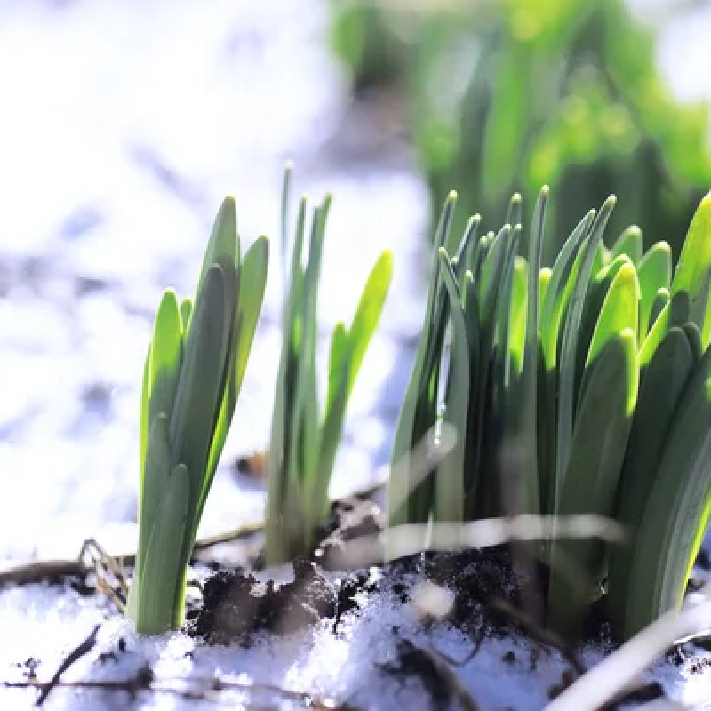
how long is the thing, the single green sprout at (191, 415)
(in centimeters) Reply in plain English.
The length of the single green sprout at (191, 415) is about 10.0 centimeters.

